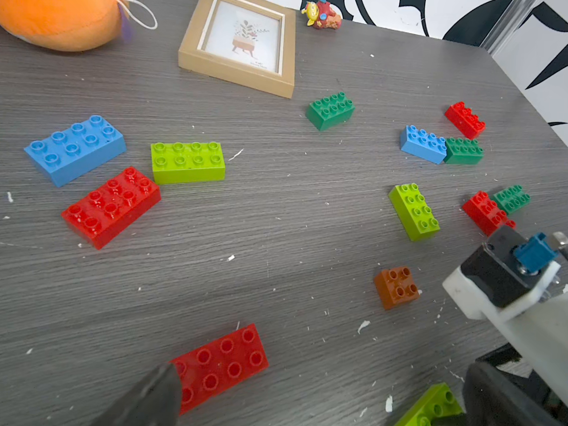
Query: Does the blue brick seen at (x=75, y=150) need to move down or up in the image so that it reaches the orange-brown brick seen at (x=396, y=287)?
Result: Down.
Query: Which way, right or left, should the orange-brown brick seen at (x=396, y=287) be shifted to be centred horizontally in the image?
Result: Left.
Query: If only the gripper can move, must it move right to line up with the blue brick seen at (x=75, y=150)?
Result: No.
